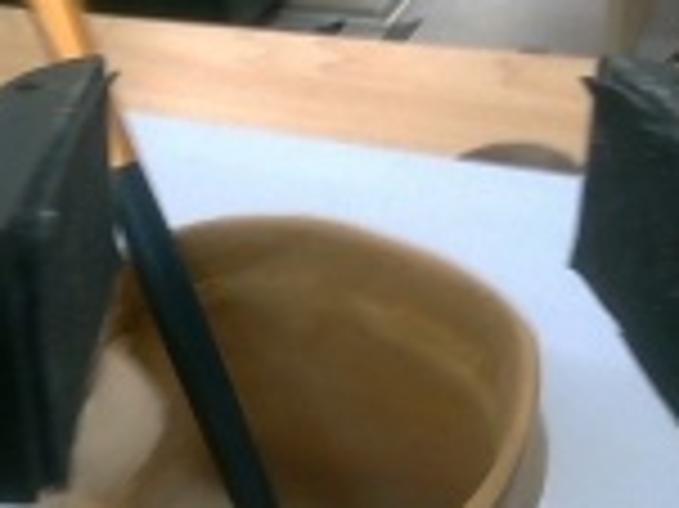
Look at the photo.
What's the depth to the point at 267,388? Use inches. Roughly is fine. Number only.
7
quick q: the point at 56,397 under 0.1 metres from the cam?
yes
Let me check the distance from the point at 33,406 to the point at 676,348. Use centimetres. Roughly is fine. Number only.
6
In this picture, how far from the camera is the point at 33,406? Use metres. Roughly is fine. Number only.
0.08
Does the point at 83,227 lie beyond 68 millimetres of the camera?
yes
